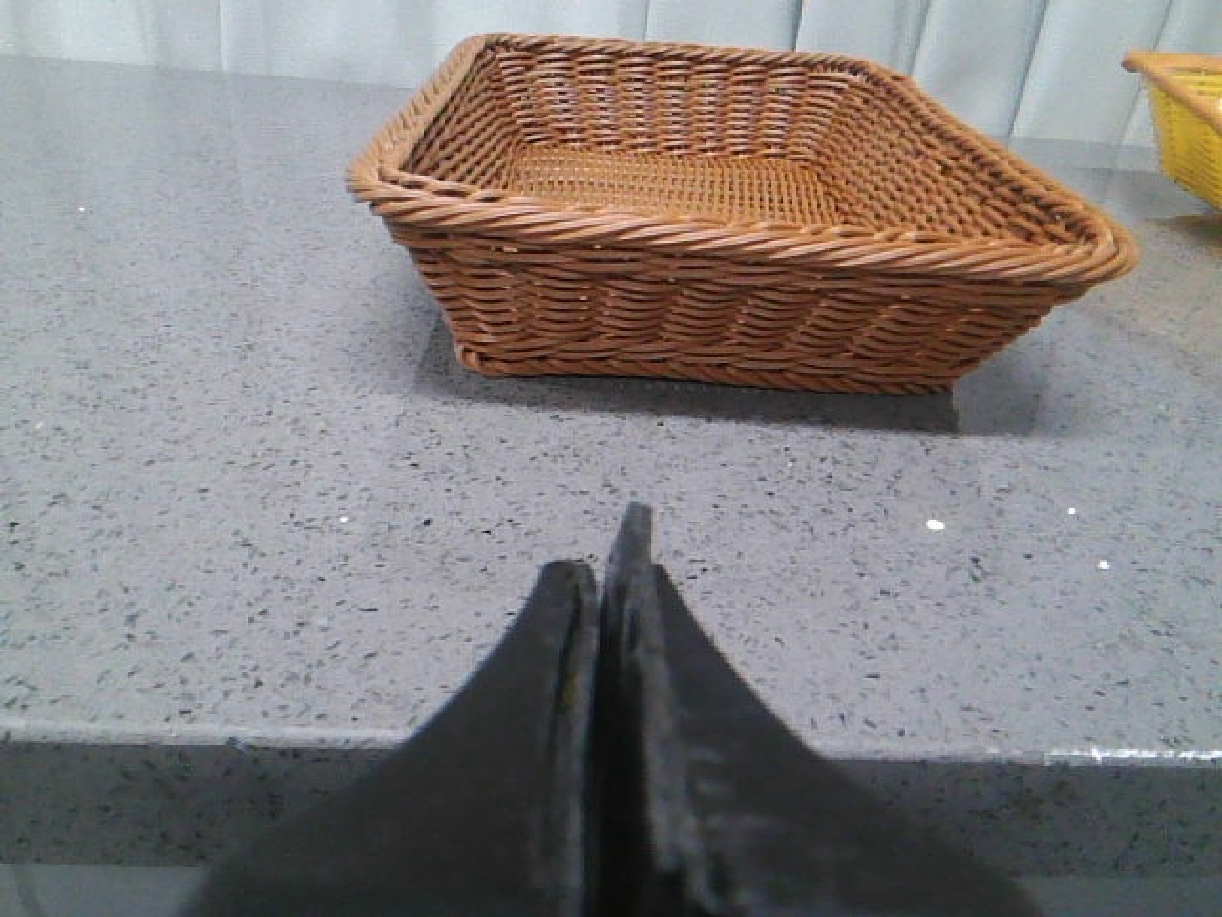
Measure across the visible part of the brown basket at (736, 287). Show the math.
Actual size ~ 23.1 cm
Edge pixels: (356, 198), (1129, 234)
Size in the image = sqrt((1129 - 356)**2 + (234 - 198)**2) = 774 px
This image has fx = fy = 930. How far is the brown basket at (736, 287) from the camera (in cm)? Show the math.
Depth = focal length * actual size / size in the image = 930 * 23.1 / 774 = 27.8 cm
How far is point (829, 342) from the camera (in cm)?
29.7
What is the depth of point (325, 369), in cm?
30.9
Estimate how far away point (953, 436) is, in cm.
30.4
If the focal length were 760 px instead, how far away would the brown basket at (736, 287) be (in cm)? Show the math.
Depth = focal length * actual size / size in the image = 760 * 23.1 / 774 = 22.7 cm
